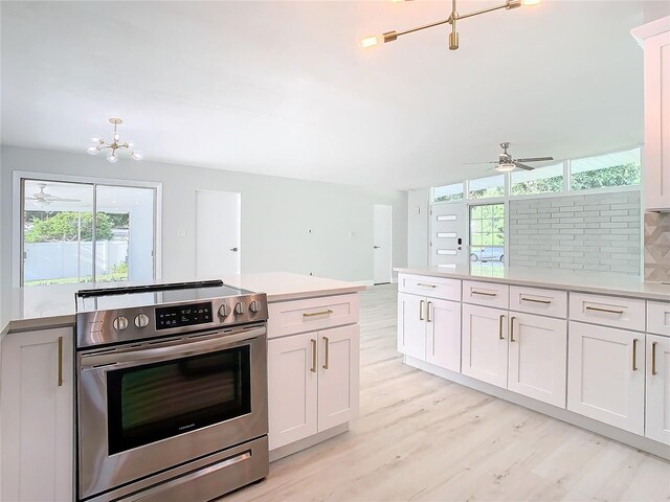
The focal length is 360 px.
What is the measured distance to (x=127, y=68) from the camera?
8.69 feet

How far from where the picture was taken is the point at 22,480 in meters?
1.22

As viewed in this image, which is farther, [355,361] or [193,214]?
[193,214]

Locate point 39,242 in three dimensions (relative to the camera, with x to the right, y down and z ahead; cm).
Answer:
(-400, -12, 493)

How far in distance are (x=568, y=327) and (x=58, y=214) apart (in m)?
6.06

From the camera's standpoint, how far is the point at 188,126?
157 inches

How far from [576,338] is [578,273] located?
82 centimetres

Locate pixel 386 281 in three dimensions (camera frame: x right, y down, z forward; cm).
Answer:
(130, 78, 918)

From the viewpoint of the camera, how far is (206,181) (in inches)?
245

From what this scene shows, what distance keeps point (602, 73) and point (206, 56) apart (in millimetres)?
3035

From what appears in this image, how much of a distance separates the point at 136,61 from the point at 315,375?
2447 millimetres

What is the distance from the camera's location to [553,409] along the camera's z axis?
7.51 feet

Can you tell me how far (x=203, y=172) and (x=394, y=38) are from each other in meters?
5.11

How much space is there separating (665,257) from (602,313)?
2.33ft

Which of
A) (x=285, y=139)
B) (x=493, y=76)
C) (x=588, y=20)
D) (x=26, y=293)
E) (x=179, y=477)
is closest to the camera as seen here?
(x=179, y=477)

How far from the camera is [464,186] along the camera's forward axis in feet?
25.8

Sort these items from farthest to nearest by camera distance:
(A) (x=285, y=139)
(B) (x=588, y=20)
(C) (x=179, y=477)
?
(A) (x=285, y=139) → (B) (x=588, y=20) → (C) (x=179, y=477)

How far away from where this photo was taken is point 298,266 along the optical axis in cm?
748

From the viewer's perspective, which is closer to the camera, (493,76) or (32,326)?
(32,326)

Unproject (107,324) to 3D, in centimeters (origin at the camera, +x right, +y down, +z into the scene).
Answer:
(-82, 27, 132)

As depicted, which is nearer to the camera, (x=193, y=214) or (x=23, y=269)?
(x=23, y=269)

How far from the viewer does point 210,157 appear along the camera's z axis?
5422 millimetres

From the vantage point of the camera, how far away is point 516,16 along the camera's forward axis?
2.14 meters
